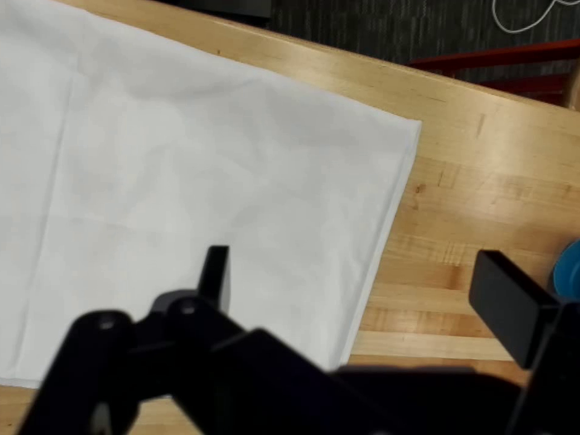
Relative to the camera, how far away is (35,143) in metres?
0.333

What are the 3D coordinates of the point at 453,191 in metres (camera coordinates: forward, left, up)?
(0.464, -0.168, 0.027)

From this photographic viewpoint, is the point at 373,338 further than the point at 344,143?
Yes

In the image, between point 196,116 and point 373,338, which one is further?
point 373,338

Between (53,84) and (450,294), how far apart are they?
432mm

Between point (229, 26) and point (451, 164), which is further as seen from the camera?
point (451, 164)

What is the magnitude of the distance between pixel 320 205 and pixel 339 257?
0.177ft

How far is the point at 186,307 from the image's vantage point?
0.372ft

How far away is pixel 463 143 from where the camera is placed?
45.6 centimetres

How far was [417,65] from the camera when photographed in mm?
1457

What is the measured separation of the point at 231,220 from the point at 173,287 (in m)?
0.078

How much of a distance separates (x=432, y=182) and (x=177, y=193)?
0.252 meters

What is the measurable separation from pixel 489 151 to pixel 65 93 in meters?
0.403

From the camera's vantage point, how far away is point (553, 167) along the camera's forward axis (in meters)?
0.506

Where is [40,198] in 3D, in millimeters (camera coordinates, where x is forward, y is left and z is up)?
(340, 196, 15)

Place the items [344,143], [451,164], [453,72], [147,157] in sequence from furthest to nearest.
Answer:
1. [453,72]
2. [451,164]
3. [344,143]
4. [147,157]

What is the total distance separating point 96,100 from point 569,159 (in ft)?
1.629

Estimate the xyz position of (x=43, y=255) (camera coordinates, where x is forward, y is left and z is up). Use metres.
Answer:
(0.349, 0.198, -0.030)

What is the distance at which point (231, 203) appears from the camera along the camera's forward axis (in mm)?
388

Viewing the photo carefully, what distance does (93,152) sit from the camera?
0.347 m

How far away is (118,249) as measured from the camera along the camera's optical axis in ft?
1.202

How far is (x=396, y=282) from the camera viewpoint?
0.466 m

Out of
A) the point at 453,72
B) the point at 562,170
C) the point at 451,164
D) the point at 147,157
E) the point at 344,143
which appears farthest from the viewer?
the point at 453,72
